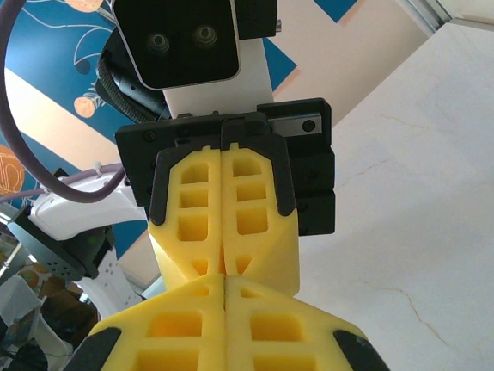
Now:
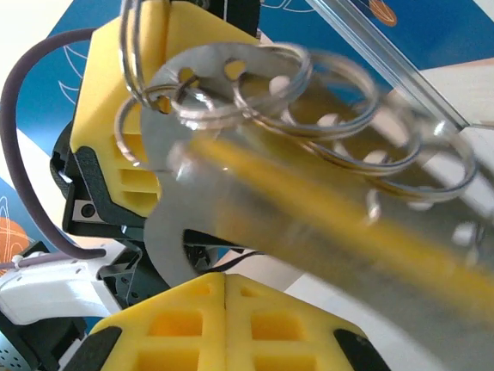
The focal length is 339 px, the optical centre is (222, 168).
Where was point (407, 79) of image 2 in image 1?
out of view
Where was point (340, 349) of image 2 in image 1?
on the gripper
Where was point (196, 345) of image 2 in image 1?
on the gripper
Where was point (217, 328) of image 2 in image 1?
on the gripper
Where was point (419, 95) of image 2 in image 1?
out of view
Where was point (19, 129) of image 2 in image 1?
out of view
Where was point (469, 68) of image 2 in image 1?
out of view
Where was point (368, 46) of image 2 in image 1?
out of view
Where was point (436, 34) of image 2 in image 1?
out of view
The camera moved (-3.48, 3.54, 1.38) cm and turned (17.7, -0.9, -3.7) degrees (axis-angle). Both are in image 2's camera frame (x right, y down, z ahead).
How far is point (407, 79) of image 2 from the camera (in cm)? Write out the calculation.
In image 1: out of view, so can't triangulate
Depth by eye ≈ 66.1 cm
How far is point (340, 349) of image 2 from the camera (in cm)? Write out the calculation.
In image 1: it moves with the camera, so can't triangulate
Depth by eye ≈ 5.7 cm
